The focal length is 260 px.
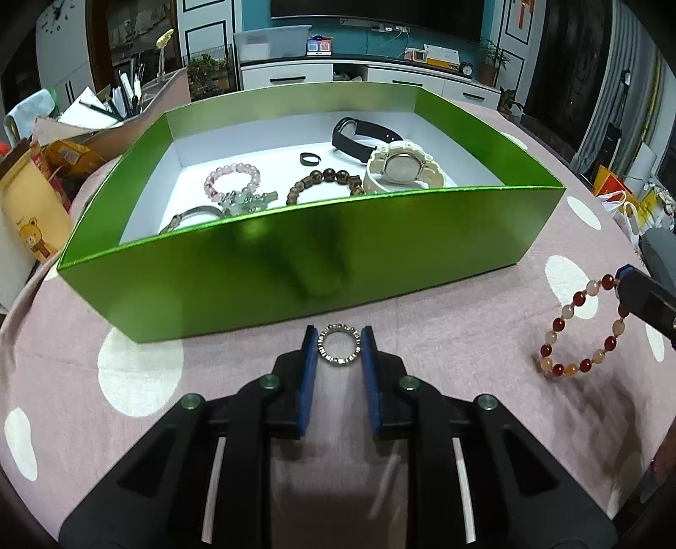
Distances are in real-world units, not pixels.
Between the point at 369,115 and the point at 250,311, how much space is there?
24.1cm

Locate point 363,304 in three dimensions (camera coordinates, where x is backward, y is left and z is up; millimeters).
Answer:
(-143, -14, -20)

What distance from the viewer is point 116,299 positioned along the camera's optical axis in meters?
0.083

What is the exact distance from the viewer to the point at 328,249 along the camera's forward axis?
0.319 ft

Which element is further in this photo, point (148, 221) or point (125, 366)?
point (148, 221)

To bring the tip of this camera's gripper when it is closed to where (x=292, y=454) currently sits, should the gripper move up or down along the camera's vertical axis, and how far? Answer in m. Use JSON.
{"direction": "down", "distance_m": 0.049}

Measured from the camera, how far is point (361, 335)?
117mm

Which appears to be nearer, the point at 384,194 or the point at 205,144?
the point at 384,194

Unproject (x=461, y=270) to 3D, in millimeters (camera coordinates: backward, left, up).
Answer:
(-143, -73, -2)

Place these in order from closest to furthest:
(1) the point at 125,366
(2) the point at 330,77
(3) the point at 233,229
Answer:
(3) the point at 233,229
(1) the point at 125,366
(2) the point at 330,77

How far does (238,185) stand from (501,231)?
20.6cm

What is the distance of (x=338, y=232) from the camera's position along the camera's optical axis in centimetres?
9.1

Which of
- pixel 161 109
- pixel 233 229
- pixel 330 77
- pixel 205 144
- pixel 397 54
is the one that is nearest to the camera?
pixel 233 229

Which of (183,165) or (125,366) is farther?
(183,165)

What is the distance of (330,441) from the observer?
9.8 centimetres

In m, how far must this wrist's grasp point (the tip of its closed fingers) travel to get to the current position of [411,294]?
0.050

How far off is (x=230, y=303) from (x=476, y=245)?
127 mm

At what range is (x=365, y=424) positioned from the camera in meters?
0.103

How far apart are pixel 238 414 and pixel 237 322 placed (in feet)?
0.211

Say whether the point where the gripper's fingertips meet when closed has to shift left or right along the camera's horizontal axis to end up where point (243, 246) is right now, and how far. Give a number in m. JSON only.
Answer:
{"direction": "left", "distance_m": 0.032}

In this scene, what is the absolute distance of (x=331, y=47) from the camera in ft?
4.234

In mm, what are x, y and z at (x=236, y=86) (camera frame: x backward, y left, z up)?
(-1402, 718, 1280)

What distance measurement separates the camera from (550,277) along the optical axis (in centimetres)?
16.0

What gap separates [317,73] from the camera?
53.03 inches

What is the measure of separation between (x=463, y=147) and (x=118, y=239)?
0.275 m

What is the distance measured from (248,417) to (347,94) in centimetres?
27.5

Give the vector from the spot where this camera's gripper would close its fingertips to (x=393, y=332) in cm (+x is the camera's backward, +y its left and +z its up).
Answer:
(-0.3, -3.0, 0.0)
